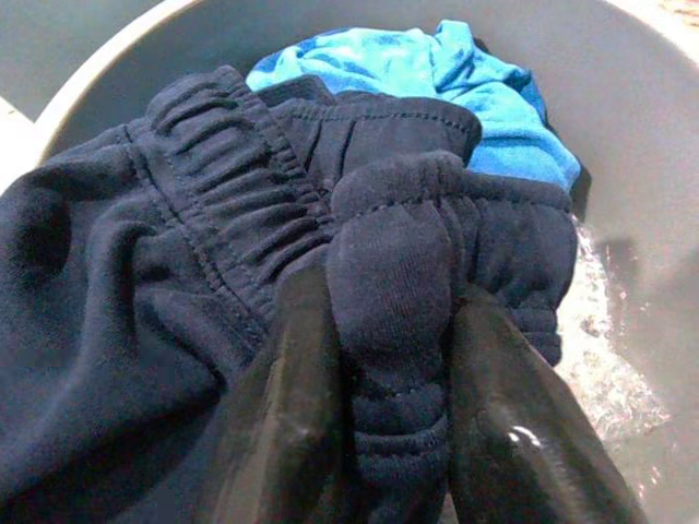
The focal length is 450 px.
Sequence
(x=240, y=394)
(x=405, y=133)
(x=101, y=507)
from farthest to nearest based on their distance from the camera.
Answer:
(x=405, y=133), (x=101, y=507), (x=240, y=394)

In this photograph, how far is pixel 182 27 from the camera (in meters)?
0.22

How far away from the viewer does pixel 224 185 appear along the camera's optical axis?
0.397 ft

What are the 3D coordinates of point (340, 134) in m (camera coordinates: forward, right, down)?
(0.128, -0.004, -0.037)

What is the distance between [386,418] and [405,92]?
0.18m

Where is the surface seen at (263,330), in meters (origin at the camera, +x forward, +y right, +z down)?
(0.105, -0.021, 0.016)

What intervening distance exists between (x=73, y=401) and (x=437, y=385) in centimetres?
7.1

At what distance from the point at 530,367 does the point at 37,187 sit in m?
0.13

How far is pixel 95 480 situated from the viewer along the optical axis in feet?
0.29

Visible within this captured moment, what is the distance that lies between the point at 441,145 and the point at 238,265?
6.4 centimetres

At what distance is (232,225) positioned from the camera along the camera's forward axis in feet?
0.38

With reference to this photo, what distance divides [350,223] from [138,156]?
8.2cm

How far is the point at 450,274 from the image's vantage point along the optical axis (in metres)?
0.07

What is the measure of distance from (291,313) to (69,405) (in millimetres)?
51

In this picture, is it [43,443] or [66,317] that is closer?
[43,443]

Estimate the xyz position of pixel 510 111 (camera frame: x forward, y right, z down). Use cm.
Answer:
(21.7, 7.7, -7.4)

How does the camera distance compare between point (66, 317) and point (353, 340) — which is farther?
point (66, 317)

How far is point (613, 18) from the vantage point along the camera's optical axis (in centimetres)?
20.3

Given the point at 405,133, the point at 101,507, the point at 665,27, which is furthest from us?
the point at 665,27

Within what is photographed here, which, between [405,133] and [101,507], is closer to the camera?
[101,507]

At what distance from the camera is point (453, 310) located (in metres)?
0.07

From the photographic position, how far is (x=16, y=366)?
9.5 centimetres

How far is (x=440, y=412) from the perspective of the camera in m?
0.07
